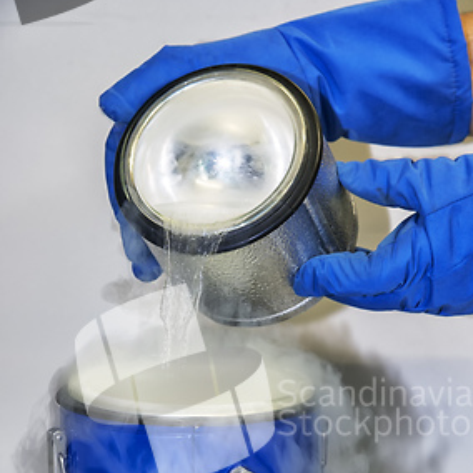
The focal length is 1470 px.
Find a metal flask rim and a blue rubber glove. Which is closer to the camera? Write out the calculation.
Metal flask rim: at (240, 230), depth ≈ 89.9 cm
Blue rubber glove: at (337, 75), depth ≈ 109.5 cm
Depths: 89.9 < 109.5
Answer: metal flask rim
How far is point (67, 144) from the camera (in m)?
1.259
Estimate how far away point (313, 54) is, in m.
1.089
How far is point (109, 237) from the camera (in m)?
1.268
